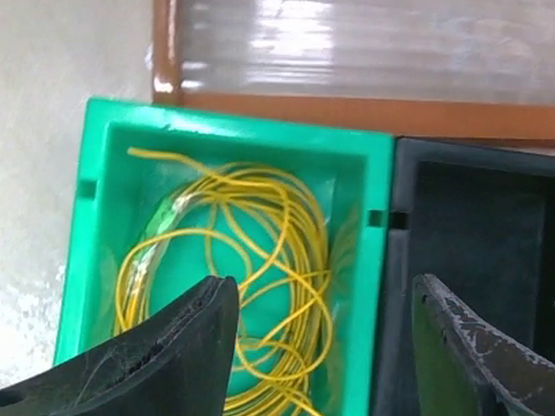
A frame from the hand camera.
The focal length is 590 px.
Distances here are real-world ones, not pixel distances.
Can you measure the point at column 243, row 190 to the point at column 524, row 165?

132 mm

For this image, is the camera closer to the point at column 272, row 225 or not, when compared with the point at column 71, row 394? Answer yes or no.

no

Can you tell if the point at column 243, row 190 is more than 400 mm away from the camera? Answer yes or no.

no

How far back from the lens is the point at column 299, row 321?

300 mm

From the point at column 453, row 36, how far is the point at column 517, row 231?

117 mm

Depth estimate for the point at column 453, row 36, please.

324 mm

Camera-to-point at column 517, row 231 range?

316 mm

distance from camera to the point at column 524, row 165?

239 mm

